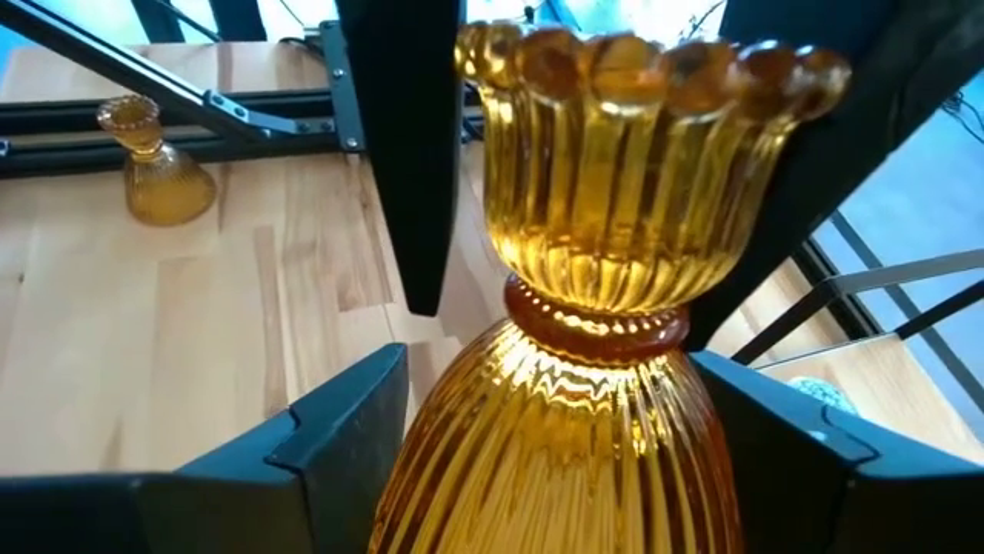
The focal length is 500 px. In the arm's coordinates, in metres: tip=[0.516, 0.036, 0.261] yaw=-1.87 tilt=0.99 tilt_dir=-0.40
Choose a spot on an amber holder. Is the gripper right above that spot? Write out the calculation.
Amber holder: pixel (598, 308)
Where the gripper would land: (550, 363)
Offset right in the image ≈ -0.004 m
Offset up in the image ≈ -0.013 m (as if seen from straight overhead; perspective puts the point's pixel above the landing spot)
Image right, in the arm's axes = (cos(yaw), sin(yaw)) = (cos(-1.87), sin(-1.87)) = (-0.295, -0.956)
Image up, in the arm's axes = (-sin(yaw), cos(yaw)) = (0.956, -0.295)
Move = offset right · image right + offset up · image up = -0.004 · (-0.295, -0.956) + (-0.013) · (0.956, -0.295) = (-0.011, 0.008) m
New position = tip + move = (0.516, 0.036) + (-0.011, 0.008) = (0.505, 0.044) m
Distance to move = √((-0.011)² + 0.008²) = 0.014 m
Lined up (within 0.02 m)? 0.014 < 0.02, so yes
